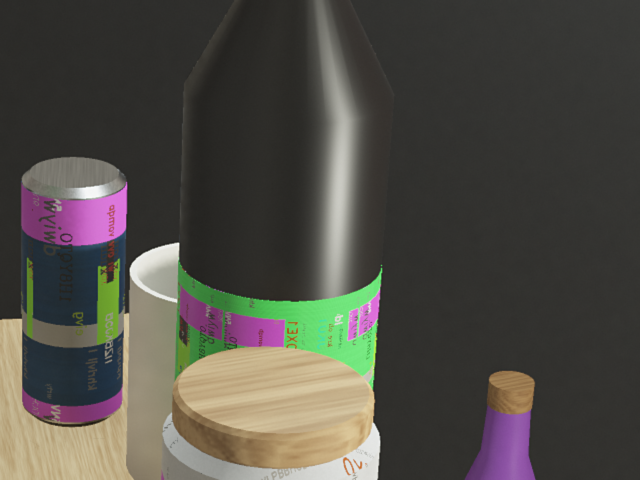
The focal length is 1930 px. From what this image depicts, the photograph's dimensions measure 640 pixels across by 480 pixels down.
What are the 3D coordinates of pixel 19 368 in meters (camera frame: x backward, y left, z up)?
(-1.073, 0.167, -0.071)

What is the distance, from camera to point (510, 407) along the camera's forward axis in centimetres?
126.6

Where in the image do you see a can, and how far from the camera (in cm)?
(73, 290), 97.8 cm

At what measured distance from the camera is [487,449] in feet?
4.214

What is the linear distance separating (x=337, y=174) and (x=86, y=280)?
9.35 inches

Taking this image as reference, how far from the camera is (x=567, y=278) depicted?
1.532 metres

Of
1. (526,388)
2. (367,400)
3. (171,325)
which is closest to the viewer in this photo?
(367,400)

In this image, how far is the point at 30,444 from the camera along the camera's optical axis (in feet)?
3.258

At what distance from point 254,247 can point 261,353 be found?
45 millimetres

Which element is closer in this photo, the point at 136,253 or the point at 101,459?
the point at 101,459

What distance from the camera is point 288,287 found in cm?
79.5

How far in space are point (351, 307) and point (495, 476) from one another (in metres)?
0.498

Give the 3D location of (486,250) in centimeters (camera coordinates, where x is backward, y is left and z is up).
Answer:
(-155.3, -13.4, -0.8)

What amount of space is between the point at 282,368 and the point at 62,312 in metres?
0.249

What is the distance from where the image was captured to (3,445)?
99.0cm

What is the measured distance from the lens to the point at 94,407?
3.307ft

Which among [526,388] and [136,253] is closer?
[526,388]

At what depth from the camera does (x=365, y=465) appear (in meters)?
0.735
